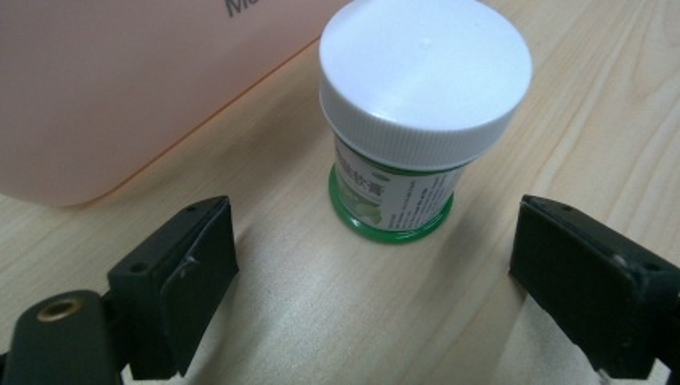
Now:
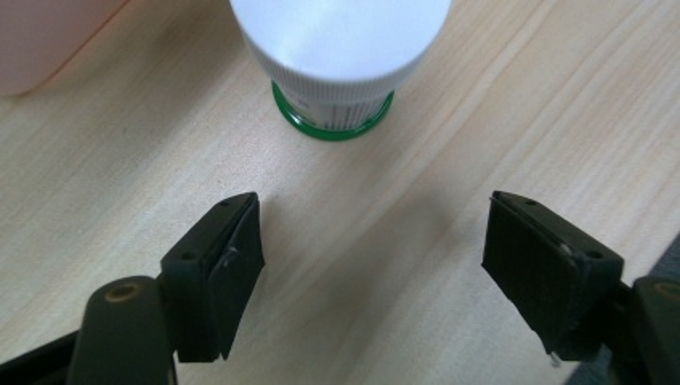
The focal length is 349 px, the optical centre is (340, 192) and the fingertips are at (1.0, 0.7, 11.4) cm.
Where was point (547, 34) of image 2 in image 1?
[591, 139]
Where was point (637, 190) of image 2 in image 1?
out of view
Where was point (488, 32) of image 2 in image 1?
[533, 140]
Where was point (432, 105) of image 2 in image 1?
[494, 205]
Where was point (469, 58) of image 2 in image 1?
[520, 163]
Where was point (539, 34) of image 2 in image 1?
[583, 139]
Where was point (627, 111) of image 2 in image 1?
out of view
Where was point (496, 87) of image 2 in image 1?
[556, 187]
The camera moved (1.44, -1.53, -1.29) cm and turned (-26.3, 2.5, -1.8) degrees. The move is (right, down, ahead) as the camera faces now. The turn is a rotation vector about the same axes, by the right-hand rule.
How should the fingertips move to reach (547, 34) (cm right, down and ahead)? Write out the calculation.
In image 1: (591, 139)
Lens distortion: small
Corrected for the turn = (591, 139) rotated by (26.3, -2.5, 1.8) degrees = (618, -36)
Parallax in x = 618 - 547 = 71 px
Pixels from centre = 618 - 340 = 278 px
Depth = (focal length * move right - pixels from centre * move ahead) / parallax = (349 * 1.44 - 278 * (-1.29)) / 71 = (502.56 - (-358.62)) / 71 = 861.18 / 71 = 12.1 cm
Right of the camera ~ 7.3 cm
Down from the camera ~ -5.6 cm
From the fingertips = (right, down, depth) - fingertips = (7.3, -5.6, 12.1) - (1.0, 0.7, 11.4) = (6.3, -6.3, 0.7) cm
If I closed now, would that point be between the fingertips? no
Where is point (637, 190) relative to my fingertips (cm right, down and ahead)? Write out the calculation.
In image 1: out of view, so can't triangulate
Estimated depth ~ 12.2 cm
Right of the camera = (x - centre x) * depth / focal length = (637 - 340) * 12.2 / 349 = 10.4 cm
Down from the camera = (y - centre y) * depth / focal length = (190 - 192) * 12.2 / 349 = -0.1 cm
From the fingertips = (right, down, depth) - fingertips = (10.4, -0.1, 12.2) - (1.0, 0.7, 11.4) = (9.4, -0.8, 0.8) cm
If I closed now, would that point be between the fingertips? no
